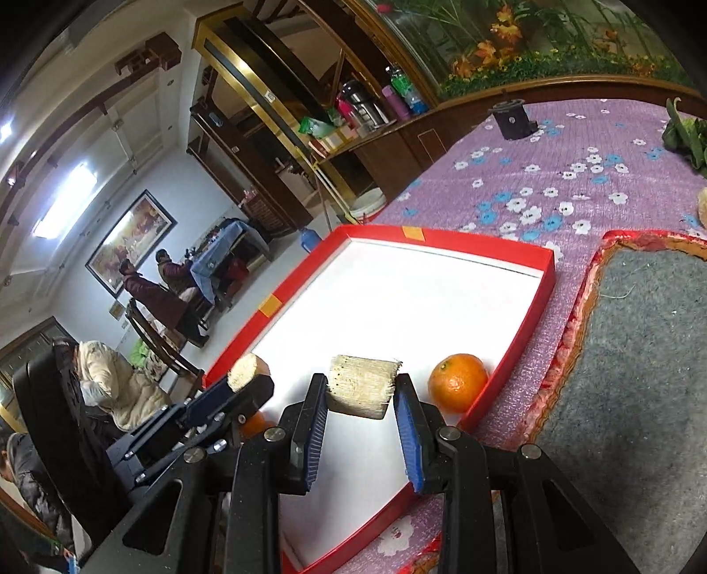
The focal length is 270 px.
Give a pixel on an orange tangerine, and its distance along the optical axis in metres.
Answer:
(458,382), 0.126 metres

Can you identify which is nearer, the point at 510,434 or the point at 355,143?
the point at 510,434

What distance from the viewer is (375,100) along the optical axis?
1362mm

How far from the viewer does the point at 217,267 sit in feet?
11.021

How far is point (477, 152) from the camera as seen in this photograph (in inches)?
14.28

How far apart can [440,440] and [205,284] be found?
371.2 centimetres

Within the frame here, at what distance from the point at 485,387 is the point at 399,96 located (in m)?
1.560

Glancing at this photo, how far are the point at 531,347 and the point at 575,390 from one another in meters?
0.042

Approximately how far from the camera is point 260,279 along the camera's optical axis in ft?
10.903

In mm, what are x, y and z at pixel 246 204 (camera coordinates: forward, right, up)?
(4099, -1852, 1874)

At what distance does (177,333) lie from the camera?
314.3 centimetres

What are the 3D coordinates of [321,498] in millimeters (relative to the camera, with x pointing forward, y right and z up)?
(146, -22, -119)

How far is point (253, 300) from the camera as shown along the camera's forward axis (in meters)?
2.977

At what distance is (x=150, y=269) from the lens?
385.4cm

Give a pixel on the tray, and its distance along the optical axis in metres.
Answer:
(508, 256), 0.174 metres

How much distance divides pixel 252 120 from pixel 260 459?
500.9cm

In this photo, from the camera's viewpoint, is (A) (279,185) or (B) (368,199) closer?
(B) (368,199)

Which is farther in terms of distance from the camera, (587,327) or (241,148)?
(241,148)

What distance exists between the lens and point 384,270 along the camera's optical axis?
27.0cm
